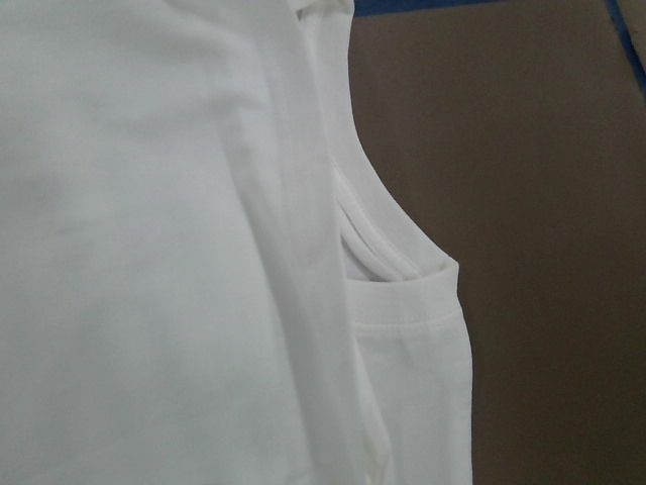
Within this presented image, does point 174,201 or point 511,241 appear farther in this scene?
point 511,241

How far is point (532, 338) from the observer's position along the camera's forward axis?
0.244 metres

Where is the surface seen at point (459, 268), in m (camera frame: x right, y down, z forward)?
(0.070, 0.014, 0.239)

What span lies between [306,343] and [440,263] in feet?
0.258

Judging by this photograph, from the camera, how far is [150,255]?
0.637 feet

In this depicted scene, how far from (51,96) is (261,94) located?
8.8 cm

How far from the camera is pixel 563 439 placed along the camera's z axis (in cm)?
23.8

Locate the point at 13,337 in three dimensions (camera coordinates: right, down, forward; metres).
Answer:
(-0.117, 0.037, 0.176)

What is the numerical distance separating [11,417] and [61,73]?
0.454ft

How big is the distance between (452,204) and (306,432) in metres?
0.134

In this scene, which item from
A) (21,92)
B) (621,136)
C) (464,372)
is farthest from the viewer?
(621,136)

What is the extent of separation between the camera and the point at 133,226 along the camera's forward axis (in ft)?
0.635

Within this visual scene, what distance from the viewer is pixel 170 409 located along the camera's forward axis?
187 millimetres

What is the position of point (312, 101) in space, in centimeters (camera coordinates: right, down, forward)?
(-0.6, -6.6, 22.2)

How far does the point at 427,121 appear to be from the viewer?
25.1cm

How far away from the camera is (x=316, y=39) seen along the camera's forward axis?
0.775ft

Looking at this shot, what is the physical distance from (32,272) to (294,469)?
13.2 cm

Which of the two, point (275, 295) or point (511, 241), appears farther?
point (511, 241)

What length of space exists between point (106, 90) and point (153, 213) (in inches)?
2.27

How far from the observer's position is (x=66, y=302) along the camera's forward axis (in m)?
0.183

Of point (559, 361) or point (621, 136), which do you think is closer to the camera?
point (559, 361)

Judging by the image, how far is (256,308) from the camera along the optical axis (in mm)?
203

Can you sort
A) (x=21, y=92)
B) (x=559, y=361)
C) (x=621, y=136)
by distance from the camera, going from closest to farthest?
(x=21, y=92), (x=559, y=361), (x=621, y=136)
